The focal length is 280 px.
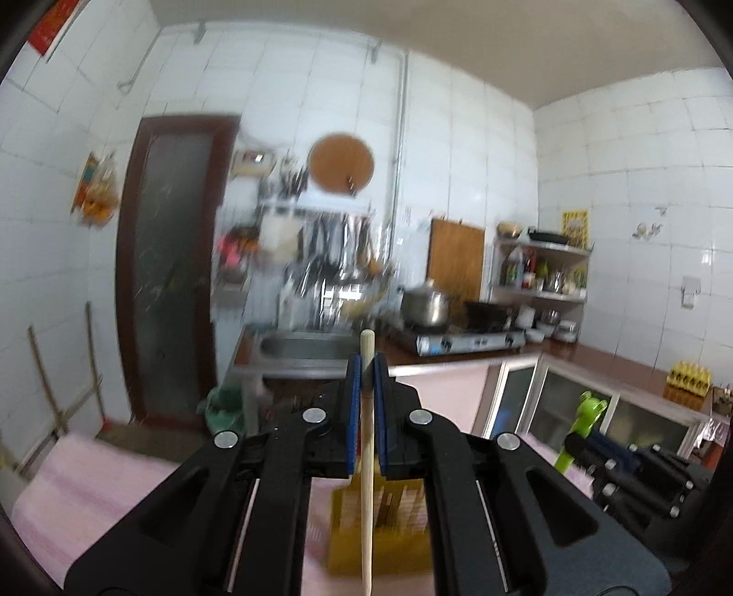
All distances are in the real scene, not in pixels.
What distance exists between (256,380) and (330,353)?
1.073 feet

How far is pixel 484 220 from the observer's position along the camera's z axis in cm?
182.3

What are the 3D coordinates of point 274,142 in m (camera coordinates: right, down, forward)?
(-0.494, -0.807, 1.323)

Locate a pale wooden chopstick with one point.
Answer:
(367, 458)

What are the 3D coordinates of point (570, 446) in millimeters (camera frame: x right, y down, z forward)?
(139, 105, 133)

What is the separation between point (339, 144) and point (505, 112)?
5.036 feet

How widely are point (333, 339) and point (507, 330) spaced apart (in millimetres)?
962

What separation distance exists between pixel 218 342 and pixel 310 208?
2.846 ft

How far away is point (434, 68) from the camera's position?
1556mm

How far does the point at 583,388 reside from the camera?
1.09 meters

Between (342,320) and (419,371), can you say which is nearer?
(419,371)

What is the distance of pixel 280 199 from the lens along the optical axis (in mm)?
1318

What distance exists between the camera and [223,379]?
1402 mm

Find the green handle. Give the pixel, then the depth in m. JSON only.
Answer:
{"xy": [582, 421], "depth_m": 0.136}

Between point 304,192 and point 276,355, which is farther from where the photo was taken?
point 304,192

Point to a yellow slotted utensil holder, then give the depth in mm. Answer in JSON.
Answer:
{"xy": [380, 518], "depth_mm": 287}

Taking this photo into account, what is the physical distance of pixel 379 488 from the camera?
0.28m

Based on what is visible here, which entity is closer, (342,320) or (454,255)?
(342,320)

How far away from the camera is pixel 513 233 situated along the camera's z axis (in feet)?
5.74

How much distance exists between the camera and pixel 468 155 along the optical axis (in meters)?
1.72
